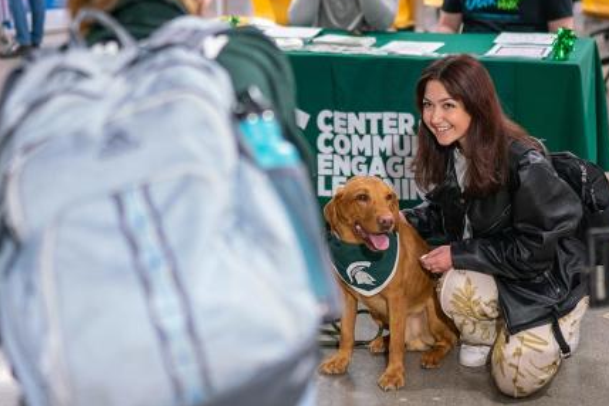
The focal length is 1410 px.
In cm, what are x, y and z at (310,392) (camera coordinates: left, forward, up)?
(-1, 170, -23)

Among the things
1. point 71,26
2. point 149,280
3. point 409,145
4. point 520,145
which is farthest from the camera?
point 409,145

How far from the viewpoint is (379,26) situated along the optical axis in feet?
17.7

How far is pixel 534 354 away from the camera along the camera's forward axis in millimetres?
3785

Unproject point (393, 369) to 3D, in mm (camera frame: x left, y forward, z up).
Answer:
(-249, 3947, -464)

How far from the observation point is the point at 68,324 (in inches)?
57.2

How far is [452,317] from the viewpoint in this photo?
402cm

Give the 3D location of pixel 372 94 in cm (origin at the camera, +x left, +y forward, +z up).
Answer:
(-23, 481, 37)

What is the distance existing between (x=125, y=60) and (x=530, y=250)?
2308mm

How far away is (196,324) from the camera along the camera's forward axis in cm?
145

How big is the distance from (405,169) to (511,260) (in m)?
1.06

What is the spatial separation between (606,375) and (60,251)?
284 centimetres

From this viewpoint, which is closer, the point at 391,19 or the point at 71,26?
the point at 71,26

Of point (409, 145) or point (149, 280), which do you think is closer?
point (149, 280)

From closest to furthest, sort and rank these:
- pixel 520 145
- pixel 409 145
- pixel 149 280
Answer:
pixel 149 280
pixel 520 145
pixel 409 145

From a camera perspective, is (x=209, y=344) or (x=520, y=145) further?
(x=520, y=145)

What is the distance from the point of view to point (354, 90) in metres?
4.84

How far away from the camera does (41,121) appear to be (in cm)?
154

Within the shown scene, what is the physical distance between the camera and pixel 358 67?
481 centimetres

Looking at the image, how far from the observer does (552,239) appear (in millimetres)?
3761

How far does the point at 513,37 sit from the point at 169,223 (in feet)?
12.8

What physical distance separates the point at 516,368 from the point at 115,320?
8.16 ft

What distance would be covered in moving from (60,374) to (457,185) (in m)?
2.59
